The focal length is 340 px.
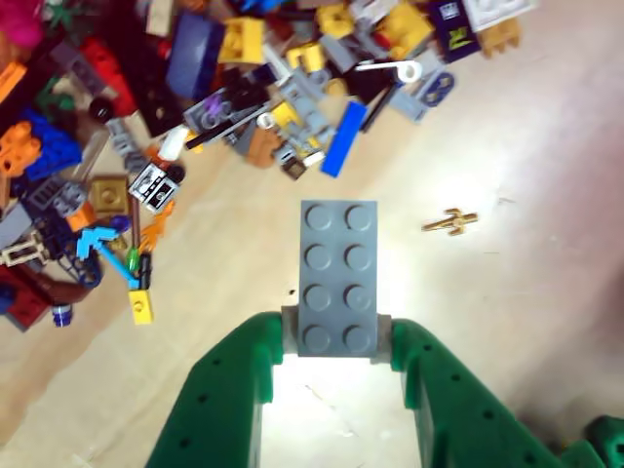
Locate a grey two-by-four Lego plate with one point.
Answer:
(339, 278)

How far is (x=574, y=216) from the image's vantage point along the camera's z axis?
13.9 centimetres

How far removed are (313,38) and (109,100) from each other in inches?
3.76

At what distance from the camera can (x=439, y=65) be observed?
0.133 meters

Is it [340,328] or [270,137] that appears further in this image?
[270,137]

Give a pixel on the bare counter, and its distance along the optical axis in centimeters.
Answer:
(547,146), 13.4 centimeters

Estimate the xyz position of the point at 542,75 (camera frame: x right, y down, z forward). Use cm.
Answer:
(8.8, -6.2, 12.8)

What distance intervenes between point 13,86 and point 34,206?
0.054 metres

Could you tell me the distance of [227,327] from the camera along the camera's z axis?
18.4cm

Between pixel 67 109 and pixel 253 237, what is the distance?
4.08 inches

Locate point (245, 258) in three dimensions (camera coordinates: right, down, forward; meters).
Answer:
(-0.033, 0.010, 0.172)

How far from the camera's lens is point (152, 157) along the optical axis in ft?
0.530

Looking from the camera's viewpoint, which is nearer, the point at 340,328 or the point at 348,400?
the point at 340,328

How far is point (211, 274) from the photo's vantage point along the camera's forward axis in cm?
17.8

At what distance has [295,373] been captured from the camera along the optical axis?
0.187 m

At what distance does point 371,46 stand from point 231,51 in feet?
0.185

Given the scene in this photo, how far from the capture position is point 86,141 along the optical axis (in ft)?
0.529

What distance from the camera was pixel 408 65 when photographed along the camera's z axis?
0.134 metres
